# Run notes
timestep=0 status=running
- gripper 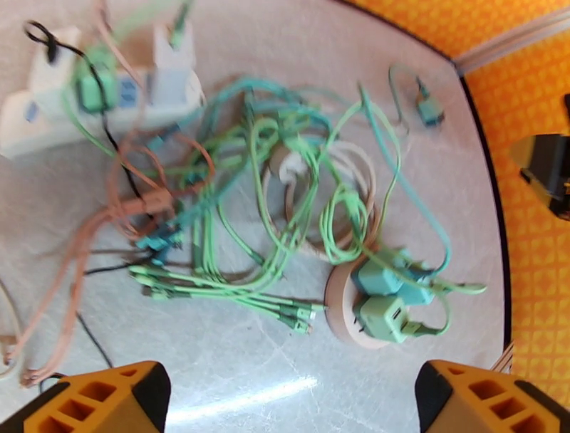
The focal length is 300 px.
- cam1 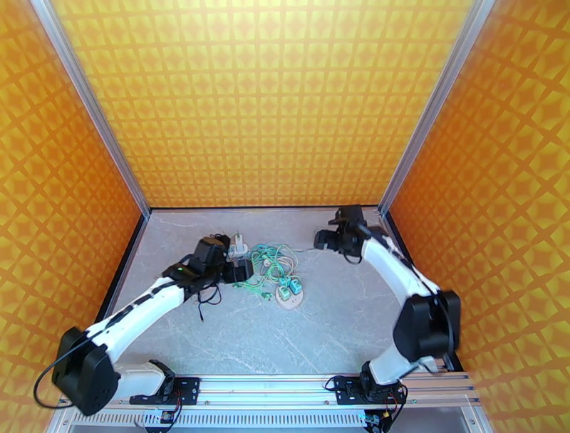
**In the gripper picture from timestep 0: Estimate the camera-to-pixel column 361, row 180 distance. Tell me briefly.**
The camera is 31.3 cm from pixel column 361, row 180.

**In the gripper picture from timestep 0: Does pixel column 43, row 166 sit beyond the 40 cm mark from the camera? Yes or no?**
no

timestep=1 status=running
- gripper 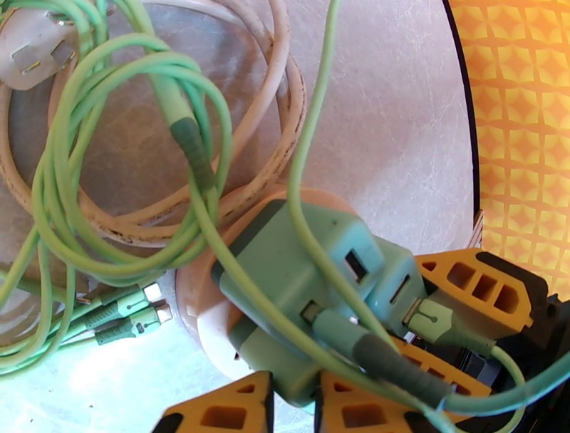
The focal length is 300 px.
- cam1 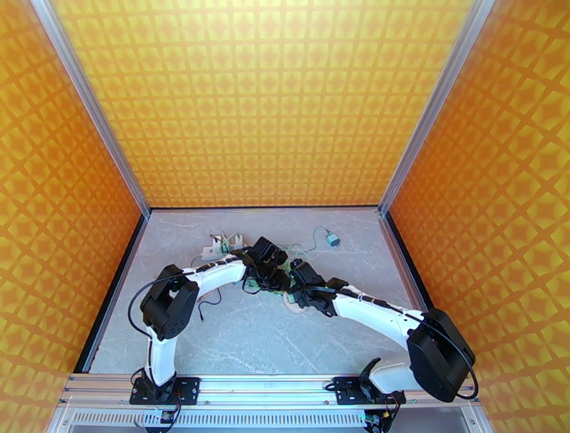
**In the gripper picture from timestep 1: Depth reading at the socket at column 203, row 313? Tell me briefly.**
I'd estimate 10.9 cm.

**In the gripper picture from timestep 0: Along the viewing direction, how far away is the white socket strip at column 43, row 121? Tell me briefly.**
14.8 cm, roughly.

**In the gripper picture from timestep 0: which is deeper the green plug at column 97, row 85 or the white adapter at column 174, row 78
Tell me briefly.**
The white adapter lies farther out.

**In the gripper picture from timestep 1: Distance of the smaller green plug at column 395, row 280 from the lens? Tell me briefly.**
About 10.0 cm.

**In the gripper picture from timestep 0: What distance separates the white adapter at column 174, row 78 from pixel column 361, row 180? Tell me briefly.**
Approximately 21.7 cm.

